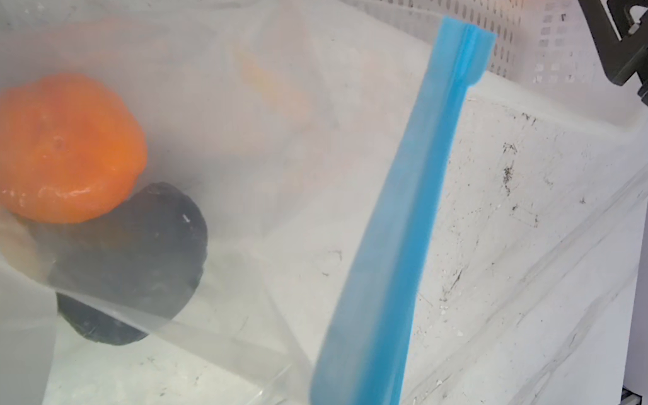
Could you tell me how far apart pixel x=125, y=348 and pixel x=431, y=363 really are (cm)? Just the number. 26.1
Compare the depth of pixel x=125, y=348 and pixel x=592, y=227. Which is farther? pixel x=592, y=227
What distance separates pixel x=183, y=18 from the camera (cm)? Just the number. 23.9
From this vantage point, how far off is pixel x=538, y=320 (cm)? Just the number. 47.2
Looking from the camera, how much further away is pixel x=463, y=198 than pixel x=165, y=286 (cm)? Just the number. 14.3
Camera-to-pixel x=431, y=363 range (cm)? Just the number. 38.6
